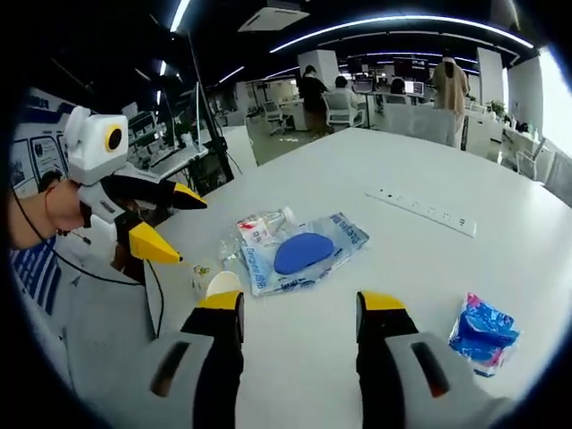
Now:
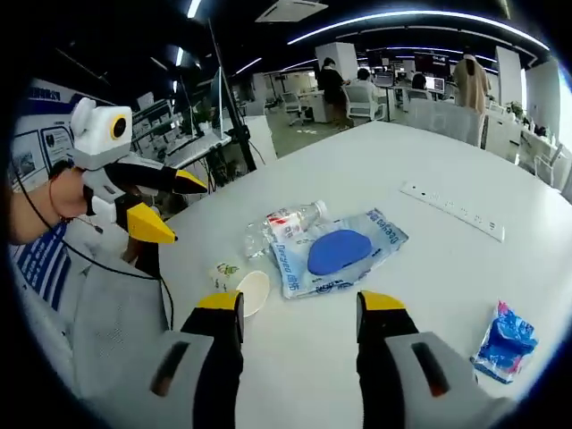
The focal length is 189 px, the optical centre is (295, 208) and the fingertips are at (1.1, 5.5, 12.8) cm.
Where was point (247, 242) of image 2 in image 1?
[220, 246]
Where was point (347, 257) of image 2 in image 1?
[310, 257]
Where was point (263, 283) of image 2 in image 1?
[232, 282]
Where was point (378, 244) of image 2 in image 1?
[340, 244]
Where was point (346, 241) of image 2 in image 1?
[309, 243]
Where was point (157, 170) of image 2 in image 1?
[155, 183]
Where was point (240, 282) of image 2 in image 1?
[211, 282]
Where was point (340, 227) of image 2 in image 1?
[305, 230]
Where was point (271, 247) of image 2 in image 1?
[241, 250]
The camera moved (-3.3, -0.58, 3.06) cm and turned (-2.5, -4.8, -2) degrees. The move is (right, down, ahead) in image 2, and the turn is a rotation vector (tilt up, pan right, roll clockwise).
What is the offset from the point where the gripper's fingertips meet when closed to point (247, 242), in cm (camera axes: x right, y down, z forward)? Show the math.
Same point in image 1: (220, 246)
Lens distortion: too large to triangulate
Depth by eye ≈ 32.2 cm
Right of the camera ≈ -8.5 cm
Down from the camera ≈ 6.0 cm
From the fingertips = (right, down, depth) − fingertips = (-8.5, 6.0, 32.2) − (1.1, 5.5, 12.8) = (-9.6, 0.5, 19.4) cm
If I closed now, would that point be between the fingertips? no
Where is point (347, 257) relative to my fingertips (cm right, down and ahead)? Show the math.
Same point in image 1: (310, 257)
Lens distortion: too large to triangulate
Depth by eye ≈ 28.3 cm
Right of the camera ≈ 8.2 cm
Down from the camera ≈ 7.7 cm
From the fingertips = (right, down, depth) − fingertips = (8.2, 7.7, 28.3) − (1.1, 5.5, 12.8) = (7.1, 2.2, 15.5) cm
If I closed now, would that point be between the fingertips? no
